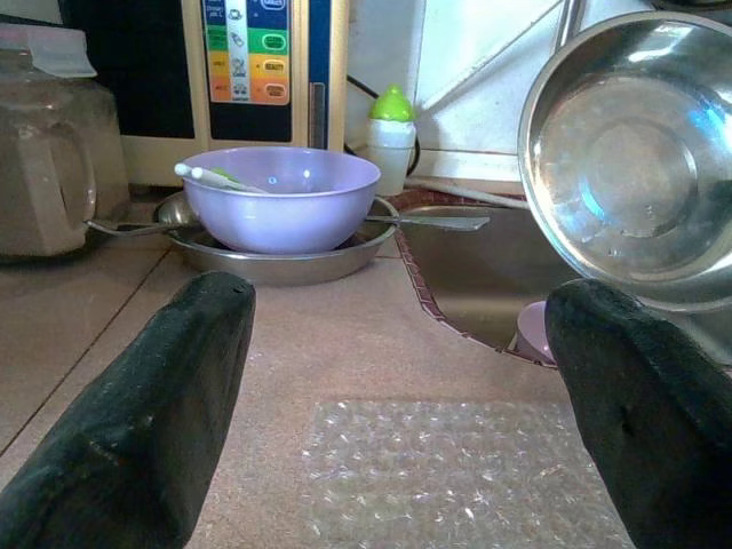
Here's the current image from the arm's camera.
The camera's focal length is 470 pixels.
Operator: Could you tell me how far apart the purple bowl at <280, 198> and the spot at <260, 80> really are?
Robot: 6.5 inches
Operator: How far is the spot at <311, 101> from the spot at <340, 344>?
Robot: 9.5 inches
Operator: Could you estimate how far the spot at <311, 101> is from the camera?
Robot: 15.8 inches
Operator: ok so the purple bowl at <280, 198> and the spot at <260, 80>, which one is further away from the camera in this shot
Robot: The spot at <260, 80>
Operator: What's the camera depth reading for the spot at <96, 182>?
Robot: 12.8 inches
